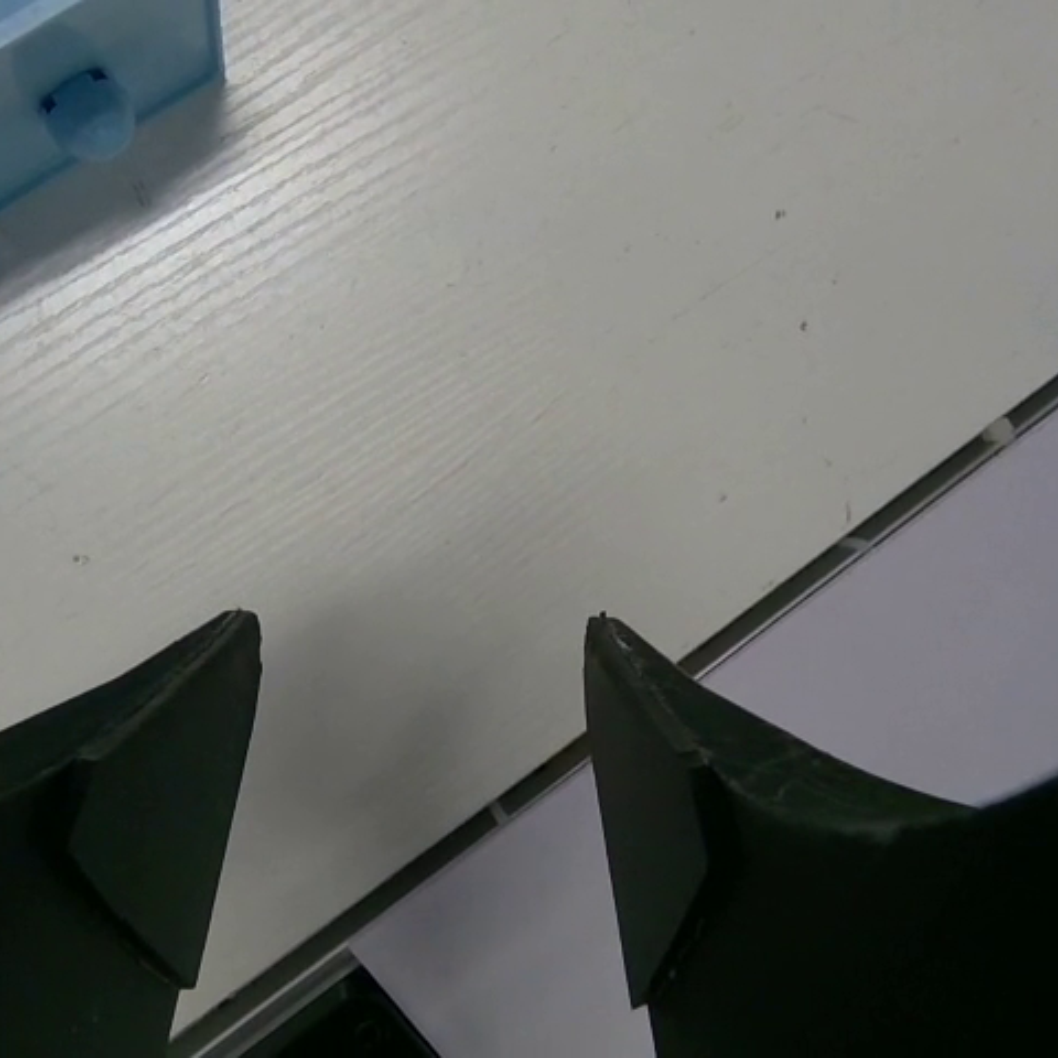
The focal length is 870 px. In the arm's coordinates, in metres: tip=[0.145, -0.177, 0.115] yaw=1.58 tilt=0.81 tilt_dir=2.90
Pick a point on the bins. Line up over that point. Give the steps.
Bins: at (27, 67)
Spot straight below the gripper: (342, 557)
Gap right in the image ≈ -0.067 m
Gap up in the image ≈ 0.106 m
Image right, in the arm's axes = (cos(yaw), sin(yaw)) = (cos(1.58), sin(1.58)) = (-0.009, 1.000)
Image up, in the arm's axes = (-sin(yaw), cos(yaw)) = (-1.000, -0.009)
Move = gap right × image right + gap up × image up = -0.067 × (-0.009, 1.000) + 0.106 × (-1.000, -0.009) = (-0.105, -0.068) m
Goal = tip + move = (0.145, -0.177) + (-0.105, -0.068) = (0.040, -0.245) m
Distance to move = √((-0.105)² + (-0.068)²) = 0.125 m
Lined up before the move (within 0.02 m)? 0.125 ≥ 0.02, so no
